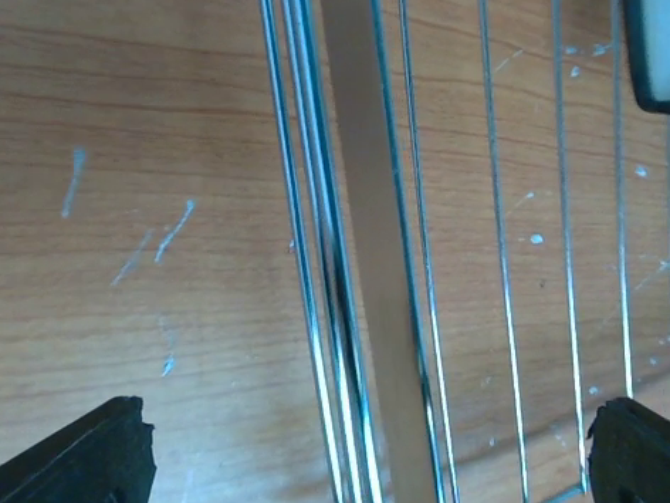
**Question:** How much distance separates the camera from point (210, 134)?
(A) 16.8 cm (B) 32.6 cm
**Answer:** (A) 16.8 cm

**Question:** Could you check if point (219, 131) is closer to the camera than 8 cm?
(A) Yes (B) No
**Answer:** (B) No

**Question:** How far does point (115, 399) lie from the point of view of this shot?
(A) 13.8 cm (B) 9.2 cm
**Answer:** (B) 9.2 cm

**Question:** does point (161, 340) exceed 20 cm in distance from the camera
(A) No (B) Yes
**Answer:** (A) No

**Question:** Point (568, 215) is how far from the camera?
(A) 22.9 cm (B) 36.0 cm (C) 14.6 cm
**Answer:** (A) 22.9 cm

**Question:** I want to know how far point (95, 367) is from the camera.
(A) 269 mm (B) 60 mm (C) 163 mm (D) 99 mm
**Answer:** (C) 163 mm

